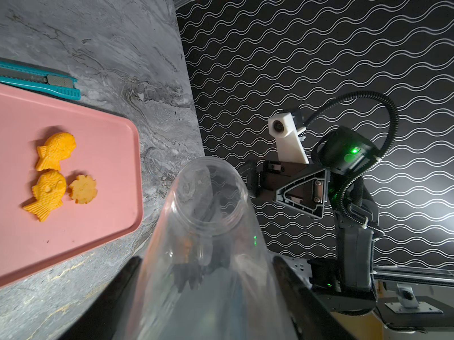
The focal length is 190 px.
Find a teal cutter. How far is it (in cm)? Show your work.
Pixel: (29, 78)
Endpoints: (7, 84), (12, 64)
Apparent span = √((12 − 7)² + (84 − 64)²) = 21 px
Physical span ≈ 2.7 cm
Depth = focal length × physical span / apparent span = 190 × 2.7 / 21 = 24.4 cm
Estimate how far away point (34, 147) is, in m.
0.26
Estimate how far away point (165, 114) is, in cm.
54.8
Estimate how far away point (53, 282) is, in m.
0.26
